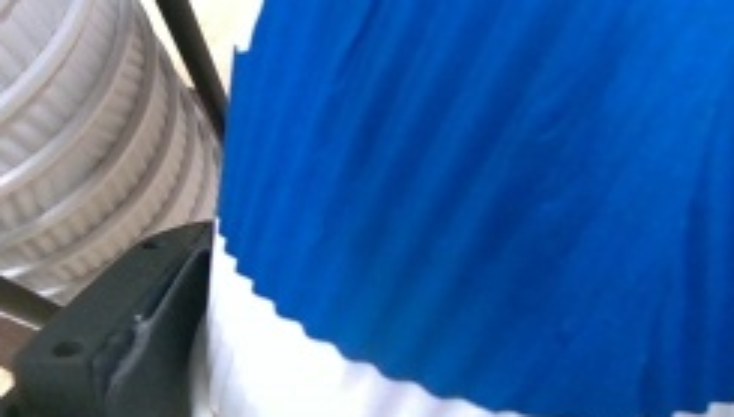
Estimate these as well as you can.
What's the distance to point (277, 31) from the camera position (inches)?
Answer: 2 in from the camera.
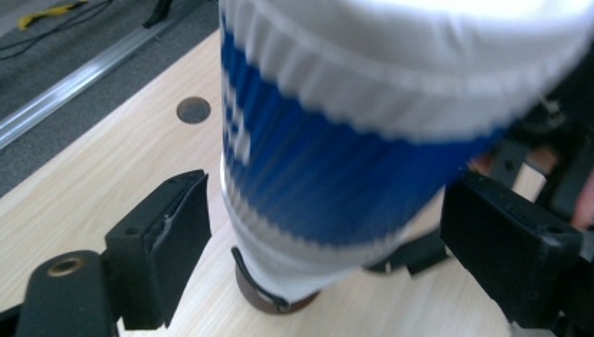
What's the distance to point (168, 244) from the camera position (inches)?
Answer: 3 in from the camera.
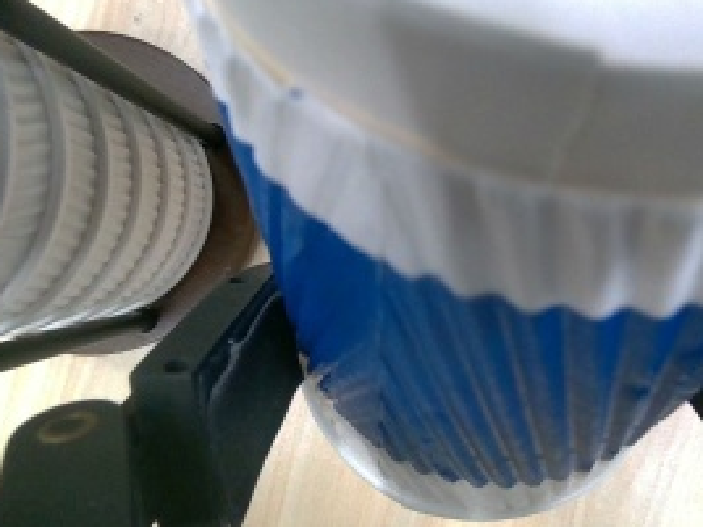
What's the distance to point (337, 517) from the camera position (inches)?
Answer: 8 in from the camera.
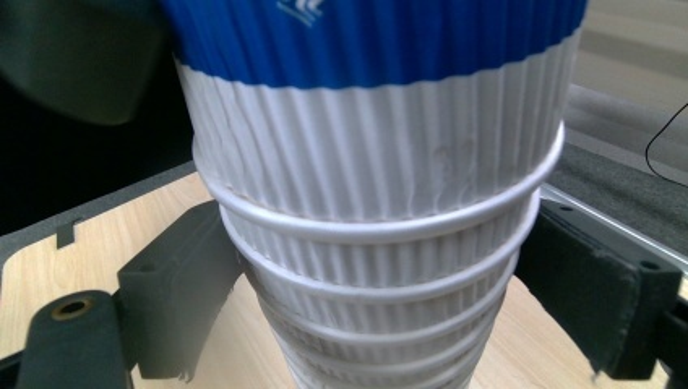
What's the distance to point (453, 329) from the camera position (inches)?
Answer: 3 in from the camera.
